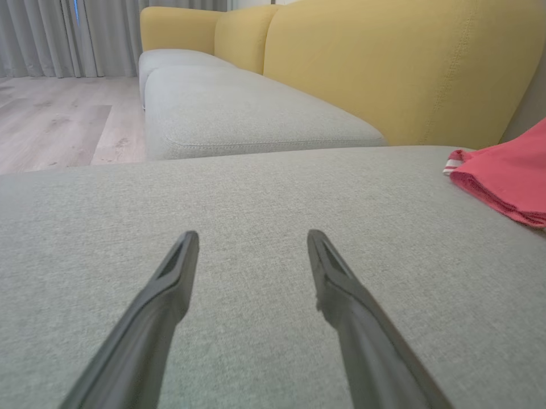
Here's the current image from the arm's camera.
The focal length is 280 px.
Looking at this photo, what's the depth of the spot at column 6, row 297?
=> I'd estimate 0.139 meters.
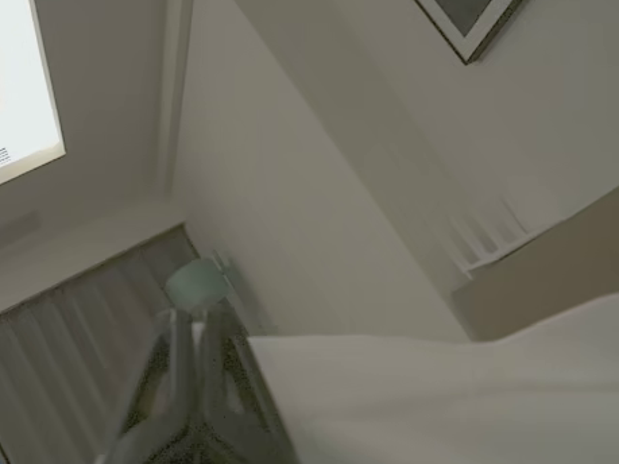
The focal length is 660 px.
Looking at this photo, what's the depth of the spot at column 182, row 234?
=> I'd estimate 3.761 meters.
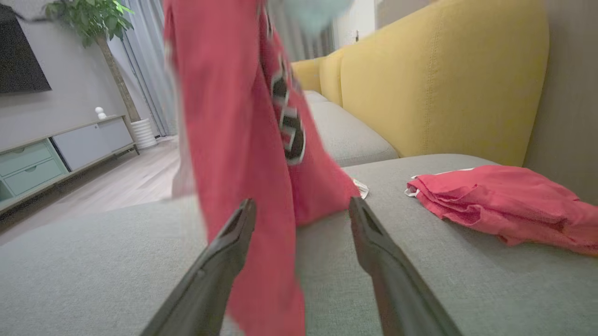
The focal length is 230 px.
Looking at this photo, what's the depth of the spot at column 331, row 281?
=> I'd estimate 0.222 meters.
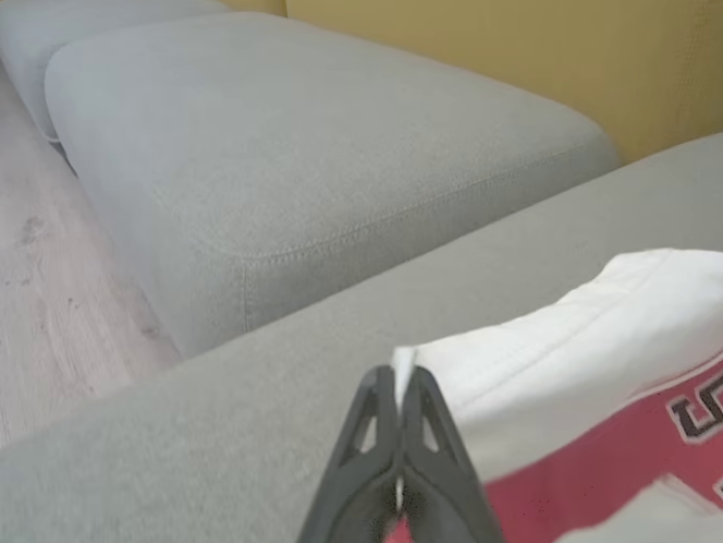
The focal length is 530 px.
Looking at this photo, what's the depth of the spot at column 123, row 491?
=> I'd estimate 0.239 meters.
